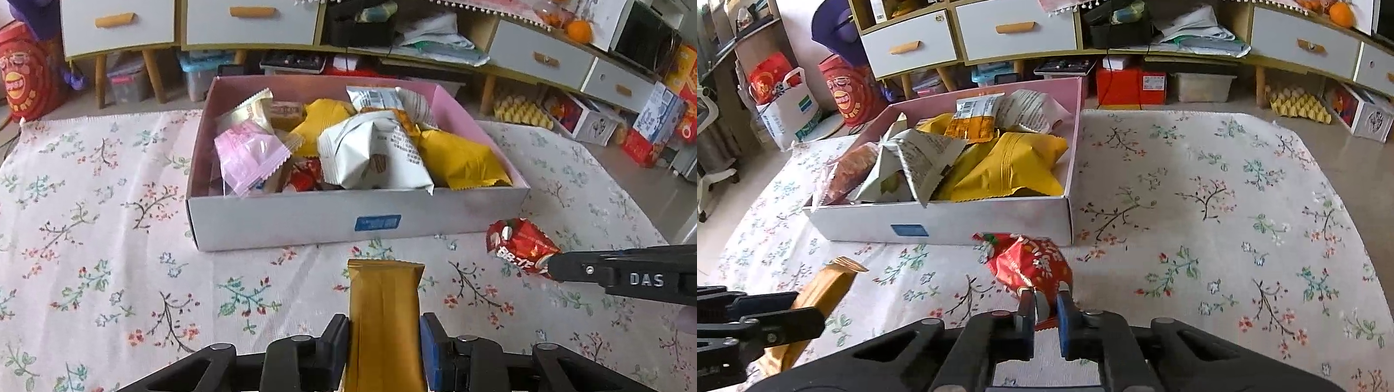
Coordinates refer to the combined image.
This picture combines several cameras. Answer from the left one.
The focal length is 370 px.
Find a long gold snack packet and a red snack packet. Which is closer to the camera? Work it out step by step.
Long gold snack packet: pixel (384, 327), depth ≈ 14.7 cm
Red snack packet: pixel (523, 246), depth ≈ 23.8 cm
Depths: 14.7 < 23.8
Closer to the camera: long gold snack packet
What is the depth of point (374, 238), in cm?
26.0
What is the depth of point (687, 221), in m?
1.234
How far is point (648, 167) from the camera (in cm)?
145.4
